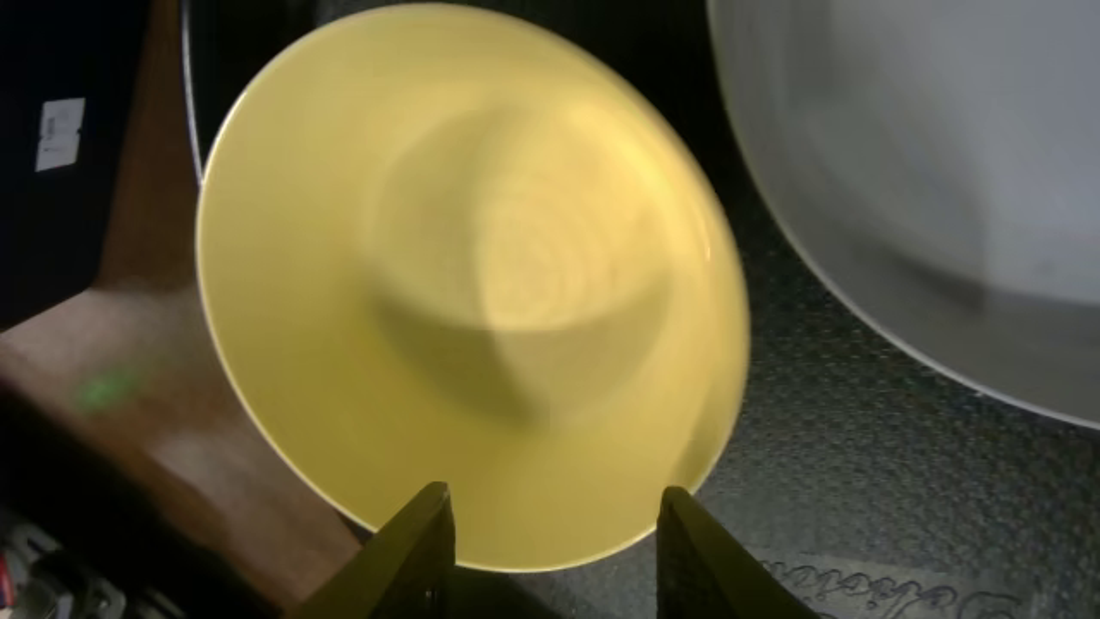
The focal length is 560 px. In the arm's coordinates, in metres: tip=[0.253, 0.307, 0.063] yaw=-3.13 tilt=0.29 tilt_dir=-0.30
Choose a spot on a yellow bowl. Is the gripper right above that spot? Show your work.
Yellow bowl: pixel (471, 274)
Going straight down, the gripper lands at: (607, 368)
Gap right in the picture ~ -0.041 m
Gap up in the picture ~ 0.021 m
Picture right, in the arm's axes = (cos(yaw), sin(yaw)) = (cos(-3.13), sin(-3.13)) = (-1.000, -0.012)
Picture up, in the arm's axes = (-sin(yaw), cos(yaw)) = (0.012, -1.000)
Move = gap right * picture right + gap up * picture up = -0.041 * (-1.000, -0.012) + 0.021 * (0.012, -1.000) = (0.041, -0.021) m
Target = tip + move = (0.253, 0.307) + (0.041, -0.021) = (0.294, 0.286) m
Distance to move = sqrt(0.041**2 + (-0.021)**2) = 0.046 m
Lined up (within 0.02 m)? 0.046 >= 0.02, so no
